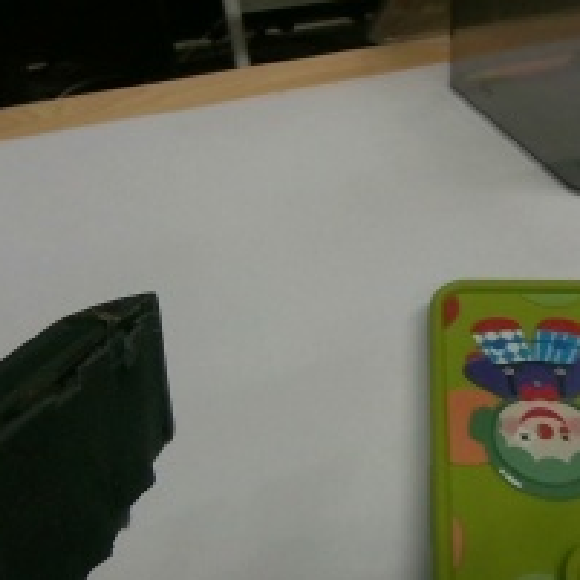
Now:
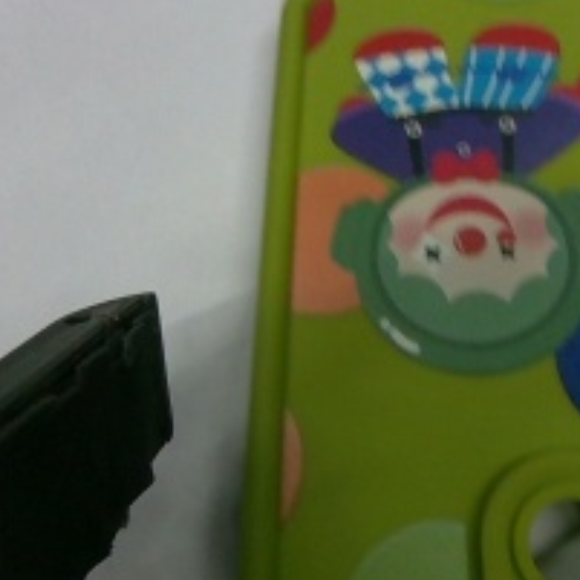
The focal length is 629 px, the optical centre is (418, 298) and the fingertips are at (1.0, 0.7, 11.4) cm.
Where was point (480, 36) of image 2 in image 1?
[541, 324]
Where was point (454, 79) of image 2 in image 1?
[528, 346]
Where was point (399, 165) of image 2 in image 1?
[502, 390]
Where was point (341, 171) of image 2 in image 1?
[471, 391]
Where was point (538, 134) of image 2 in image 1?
[577, 377]
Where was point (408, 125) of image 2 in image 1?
[505, 369]
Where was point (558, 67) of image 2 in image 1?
out of view
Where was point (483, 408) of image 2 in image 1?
[559, 517]
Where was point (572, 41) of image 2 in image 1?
out of view
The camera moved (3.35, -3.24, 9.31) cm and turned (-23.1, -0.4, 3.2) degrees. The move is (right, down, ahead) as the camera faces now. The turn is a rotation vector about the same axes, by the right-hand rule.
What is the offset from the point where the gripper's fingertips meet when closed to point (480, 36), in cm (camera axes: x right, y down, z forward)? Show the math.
Match in image 1: (541, 324)
Lens distortion: small
With the camera's turn undone = (541, 324) rotated by (23.1, 0.4, -3.2) degrees = (548, 52)
Shift in x = 548 - 480 = 68 px
Pixels from centre = 548 - 418 = 130 px
Depth = (focal length · move right - pixels from centre · move ahead) / shift = (629 · 3.35 - 130 · 9.31) / 68 = (2107.15 - 1210.3) / 68 = 896.85 / 68 = 13.2 cm
Right of the camera = (x - centre x) · depth / focal length = (480 - 418) · 13.2 / 629 = 1.3 cm
Down from the camera = (y - centre y) · depth / focal length = (36 - 298) · 13.2 / 629 = -5.5 cm
From the fingertips = (right, down, depth) - fingertips = (1.3, -5.5, 13.2) - (1.0, 0.7, 11.4) = (0.3, -6.2, 1.8) cm
Would the fingertips close on that exact spot? no
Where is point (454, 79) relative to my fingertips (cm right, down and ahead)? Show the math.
Match in image 1: (528, 346)
Lens distortion: small
With the camera's turn undone = (528, 346) rotated by (23.1, 0.4, -3.2) degrees = (534, 78)
Shift in x = 534 - 454 = 80 px
Pixels from centre = 534 - 418 = 116 px
Depth = (focal length · move right - pixels from centre · move ahead) / shift = (629 · 3.35 - 116 · 9.31) / 80 = (2107.15 - 1079.96) / 80 = 1027.19 / 80 = 12.8 cm
Right of the camera = (x - centre x) · depth / focal length = (454 - 418) · 12.8 / 629 = 0.7 cm
Down from the camera = (y - centre y) · depth / focal length = (79 - 298) · 12.8 / 629 = -4.5 cm
From the fingertips = (right, down, depth) - fingertips = (0.7, -4.5, 12.8) - (1.0, 0.7, 11.4) = (-0.3, -5.2, 1.4) cm
Would the fingertips close on that exact spot? no
